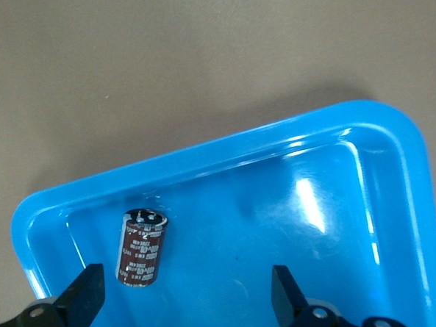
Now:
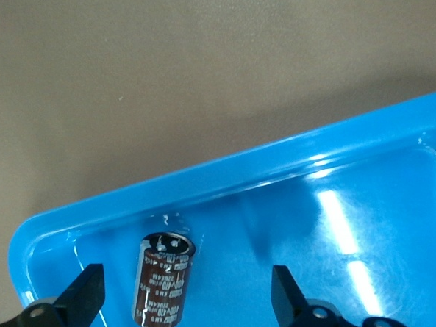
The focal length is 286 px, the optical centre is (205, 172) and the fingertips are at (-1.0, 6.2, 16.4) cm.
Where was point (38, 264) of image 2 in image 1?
[37, 235]
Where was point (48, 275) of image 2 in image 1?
[45, 244]
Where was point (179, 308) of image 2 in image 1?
[154, 269]
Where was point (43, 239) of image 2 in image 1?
[41, 213]
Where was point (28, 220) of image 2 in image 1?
[28, 198]
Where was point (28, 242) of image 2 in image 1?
[28, 216]
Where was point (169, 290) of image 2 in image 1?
[146, 253]
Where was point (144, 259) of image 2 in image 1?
[126, 228]
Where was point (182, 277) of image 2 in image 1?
[157, 243]
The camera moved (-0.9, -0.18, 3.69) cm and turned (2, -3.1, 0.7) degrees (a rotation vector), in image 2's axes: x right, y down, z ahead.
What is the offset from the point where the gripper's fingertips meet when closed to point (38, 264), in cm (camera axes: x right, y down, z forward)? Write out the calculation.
Same point in image 1: (37, 235)
Lens distortion: small
Corrected for the turn = (37, 235) rotated by (-2, 3.1, -0.7) degrees = (57, 245)
Parallax in x = 57 - 38 = 19 px
Pixels from centre = 57 - 205 = -148 px
Depth = (focal length × move right - pixels from centre × move ahead) / parallax = (286 × (-0.9) - (-148) × 3.69) / 19 = (-257.4 - (-546.12)) / 19 = 288.72 / 19 = 15.2 cm
Right of the camera = (x - centre x) × depth / focal length = (38 - 205) × 15.2 / 286 = -8.9 cm
Down from the camera = (y - centre y) × depth / focal length = (264 - 172) × 15.2 / 286 = 4.9 cm
Offset = (right, down, depth) - fingertips = (-8.9, 4.9, 15.2) - (-1.0, 6.2, 16.4) = (-7.9, -1.3, -1.2) cm
Would the fingertips close on that exact spot? no
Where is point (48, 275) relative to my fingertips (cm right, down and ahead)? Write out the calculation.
Same point in image 1: (45, 244)
Lens distortion: small
Corrected for the turn = (45, 244) rotated by (-2, 3.1, -0.7) degrees = (64, 254)
Parallax in y = 254 - 275 = -21 px
Pixels from centre = 254 - 172 = 82 px
Depth = (focal length × move down - pixels from centre × move ahead) / parallax = (286 × (-0.18) - 82 × 3.69) / (-21) = (-51.48 - 302.58) / (-21) = -354.06 / (-21) = 16.9 cm
Right of the camera ≈ -9.4 cm
Down from the camera ≈ 6.2 cm
Offset = (right, down, depth) - fingertips = (-9.4, 6.2, 16.9) - (-1.0, 6.2, 16.4) = (-8.4, 0.0, 0.5) cm
Would the fingertips close on that exact spot? no
